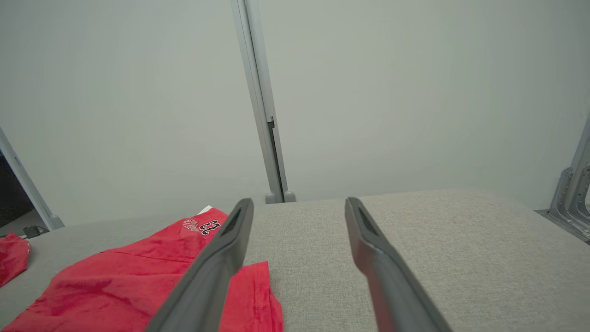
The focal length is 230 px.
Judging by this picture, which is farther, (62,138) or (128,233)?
(62,138)

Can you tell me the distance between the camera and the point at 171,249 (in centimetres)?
28.3

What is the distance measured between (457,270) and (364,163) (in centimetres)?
51.3

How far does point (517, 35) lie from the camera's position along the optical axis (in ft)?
1.894

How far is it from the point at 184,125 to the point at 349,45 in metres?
0.554

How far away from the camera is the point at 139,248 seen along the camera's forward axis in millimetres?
288

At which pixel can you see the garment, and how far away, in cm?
(138, 277), 23.1 cm

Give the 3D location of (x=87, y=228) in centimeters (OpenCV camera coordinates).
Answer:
(-45.9, 13.9, 49.1)

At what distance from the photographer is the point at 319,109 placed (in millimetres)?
692

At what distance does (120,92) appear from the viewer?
2.315ft

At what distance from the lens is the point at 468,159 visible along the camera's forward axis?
0.717 m

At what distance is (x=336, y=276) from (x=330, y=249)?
0.161 feet

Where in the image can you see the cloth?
(13,257)

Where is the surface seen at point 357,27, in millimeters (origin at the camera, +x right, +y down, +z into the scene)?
(169, -369, 604)

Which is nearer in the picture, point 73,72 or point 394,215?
point 394,215

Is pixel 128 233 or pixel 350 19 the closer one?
pixel 128 233

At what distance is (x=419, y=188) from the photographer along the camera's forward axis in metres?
0.765

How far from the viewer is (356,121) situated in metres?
0.699

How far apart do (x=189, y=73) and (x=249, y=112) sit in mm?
207
